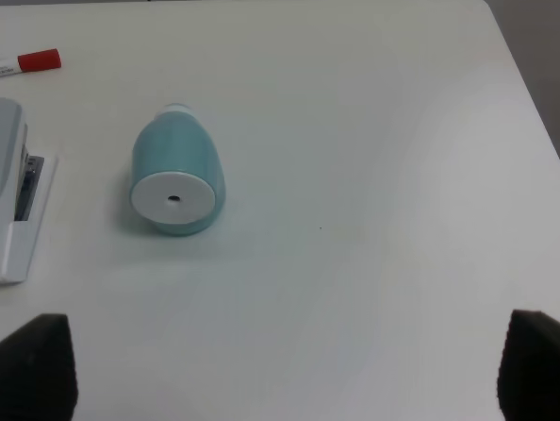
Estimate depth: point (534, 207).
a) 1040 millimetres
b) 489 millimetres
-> b)
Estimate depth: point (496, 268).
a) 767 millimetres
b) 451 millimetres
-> b)
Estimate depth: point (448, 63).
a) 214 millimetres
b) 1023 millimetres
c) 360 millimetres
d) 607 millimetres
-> d)
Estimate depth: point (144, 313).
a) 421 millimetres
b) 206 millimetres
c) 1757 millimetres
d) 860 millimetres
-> a)
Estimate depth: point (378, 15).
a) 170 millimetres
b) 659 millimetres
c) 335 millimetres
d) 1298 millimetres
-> b)
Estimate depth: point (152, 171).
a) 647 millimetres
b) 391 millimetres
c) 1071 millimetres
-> b)
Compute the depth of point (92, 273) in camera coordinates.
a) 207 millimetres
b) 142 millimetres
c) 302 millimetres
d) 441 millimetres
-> d)
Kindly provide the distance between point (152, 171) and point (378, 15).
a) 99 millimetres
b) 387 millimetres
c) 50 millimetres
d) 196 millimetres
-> b)
